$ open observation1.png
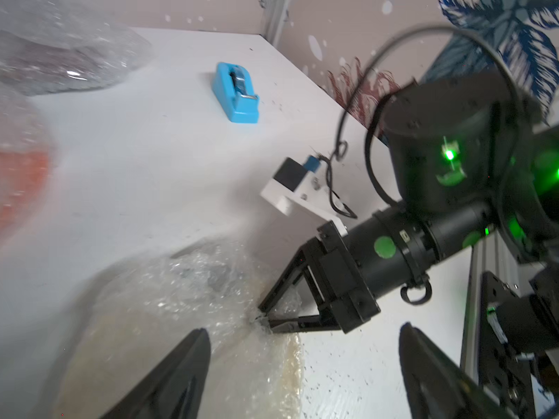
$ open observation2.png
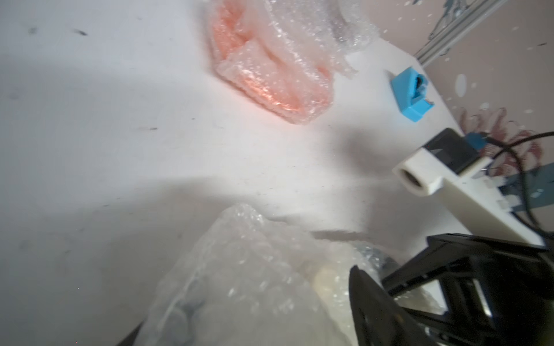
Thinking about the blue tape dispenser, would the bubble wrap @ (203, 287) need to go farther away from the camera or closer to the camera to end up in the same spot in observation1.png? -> Farther.
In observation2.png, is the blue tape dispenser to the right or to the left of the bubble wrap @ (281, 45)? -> Right.
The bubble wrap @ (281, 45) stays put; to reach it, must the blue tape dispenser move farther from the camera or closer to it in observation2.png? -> Closer.
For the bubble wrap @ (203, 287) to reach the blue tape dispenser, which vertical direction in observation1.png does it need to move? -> Up.
